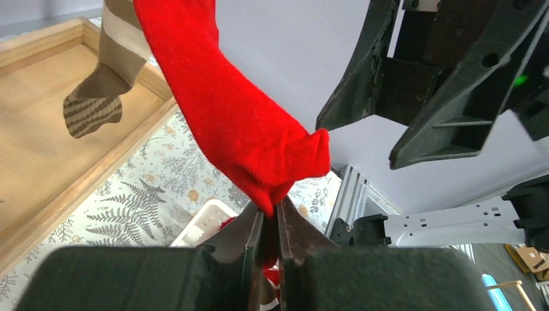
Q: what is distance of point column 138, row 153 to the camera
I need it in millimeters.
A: Depth: 495 millimeters.
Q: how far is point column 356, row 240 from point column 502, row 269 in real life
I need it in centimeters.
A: Roughly 340.0 centimeters in a straight line.
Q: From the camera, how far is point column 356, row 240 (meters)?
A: I'd estimate 0.529 meters.
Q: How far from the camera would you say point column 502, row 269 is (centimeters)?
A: The camera is 289.2 centimeters from point column 502, row 269.
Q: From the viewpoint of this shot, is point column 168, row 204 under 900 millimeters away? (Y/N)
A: Y
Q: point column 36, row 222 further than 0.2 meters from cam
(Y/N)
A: Y
